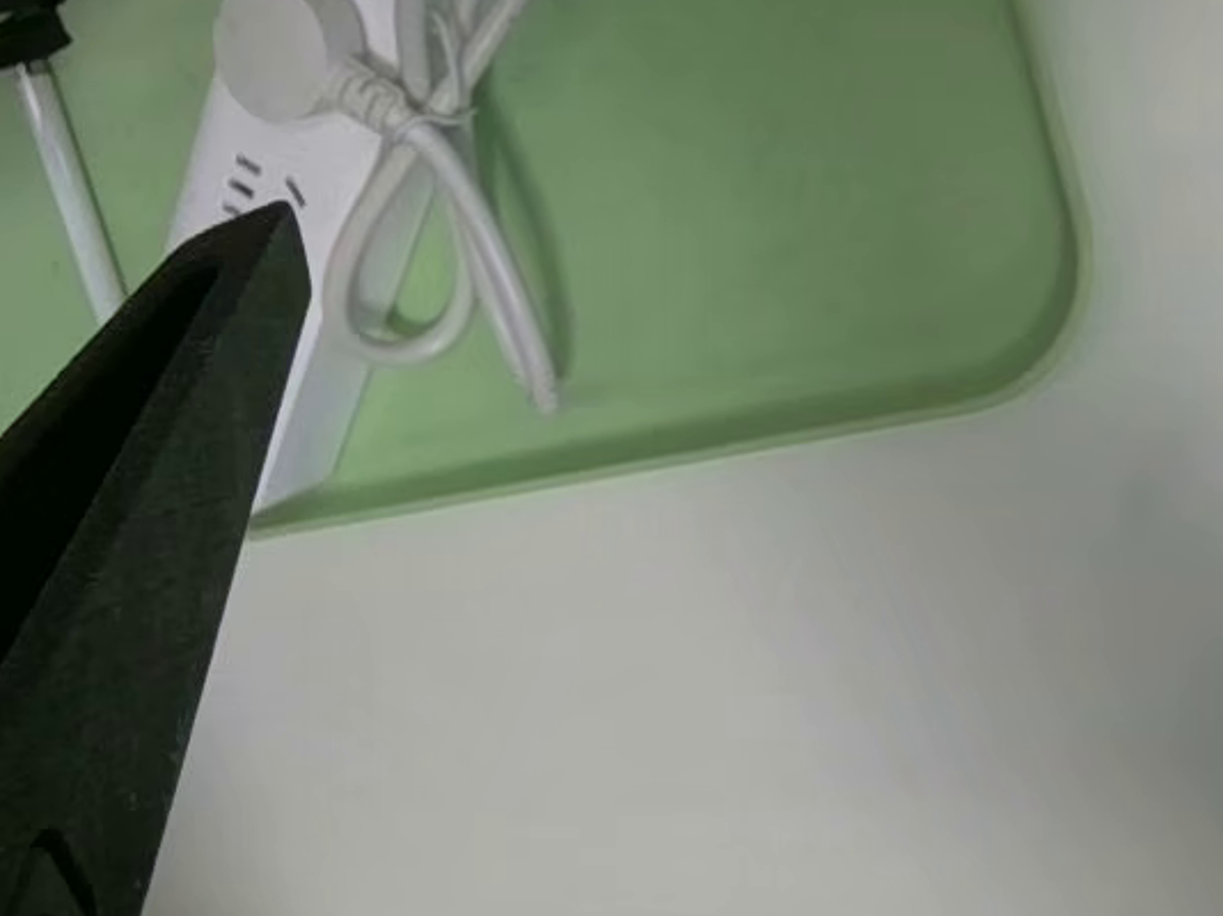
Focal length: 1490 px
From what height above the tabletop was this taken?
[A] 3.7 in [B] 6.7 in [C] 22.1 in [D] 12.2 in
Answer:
D
